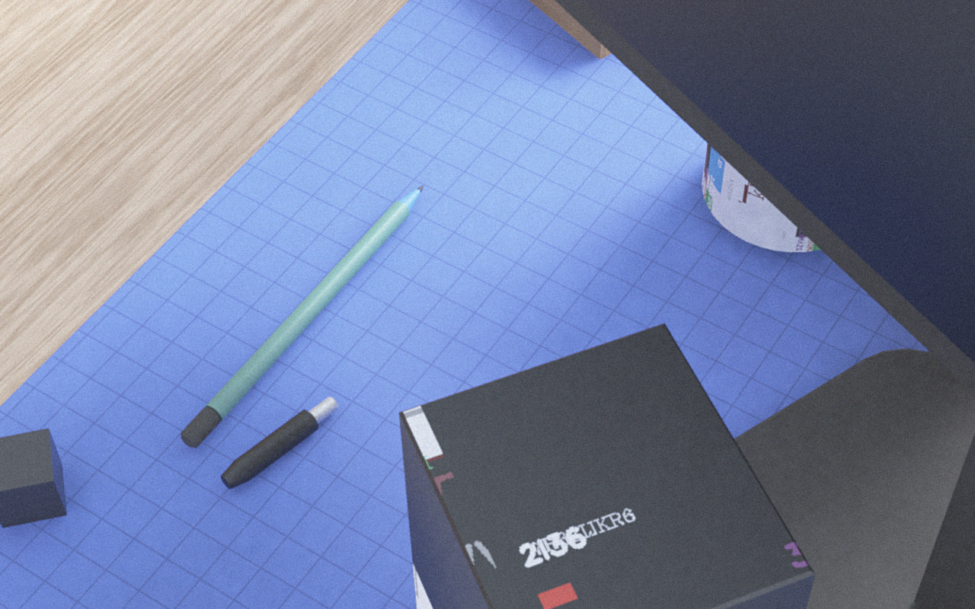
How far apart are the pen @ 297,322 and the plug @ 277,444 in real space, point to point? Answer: 5.4 centimeters
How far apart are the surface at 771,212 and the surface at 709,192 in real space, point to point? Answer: 3.2 centimeters
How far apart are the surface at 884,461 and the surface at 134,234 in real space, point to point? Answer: 74.3 centimeters
